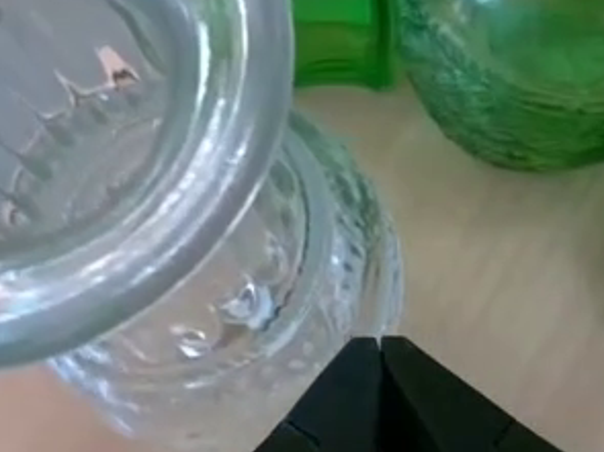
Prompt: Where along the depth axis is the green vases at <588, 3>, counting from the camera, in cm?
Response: 12 cm

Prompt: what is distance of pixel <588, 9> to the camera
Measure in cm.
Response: 12 cm

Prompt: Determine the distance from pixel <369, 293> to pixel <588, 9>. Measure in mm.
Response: 83 mm

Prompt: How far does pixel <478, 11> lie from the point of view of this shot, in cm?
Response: 13 cm

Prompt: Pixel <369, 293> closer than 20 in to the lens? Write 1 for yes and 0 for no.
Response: 1

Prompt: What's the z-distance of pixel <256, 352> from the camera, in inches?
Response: 6 in

